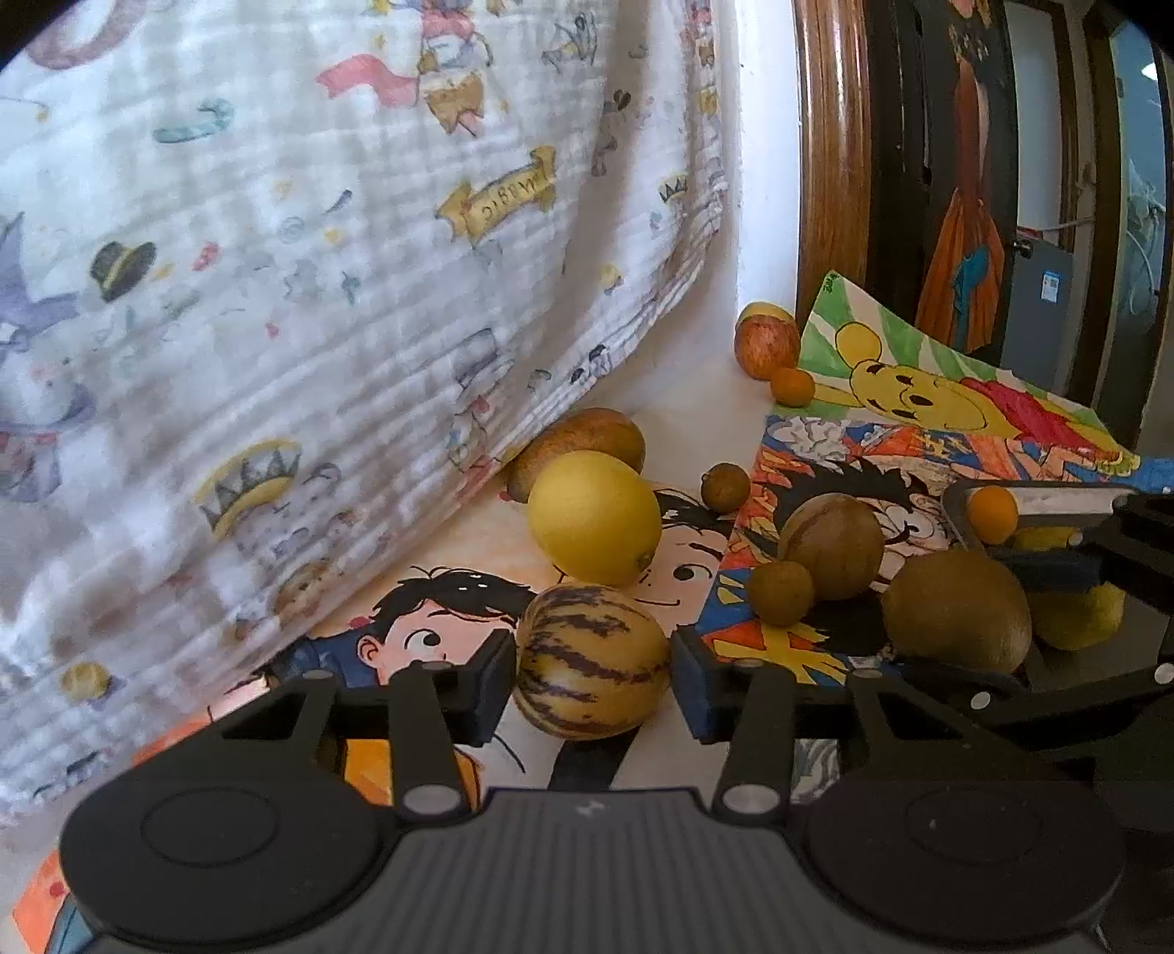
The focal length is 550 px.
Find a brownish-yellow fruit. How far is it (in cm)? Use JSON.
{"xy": [593, 657], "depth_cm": 13.8}
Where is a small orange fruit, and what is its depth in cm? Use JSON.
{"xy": [992, 511], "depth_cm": 24.2}
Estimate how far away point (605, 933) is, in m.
0.04
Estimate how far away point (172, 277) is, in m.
0.10
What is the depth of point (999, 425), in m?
0.40
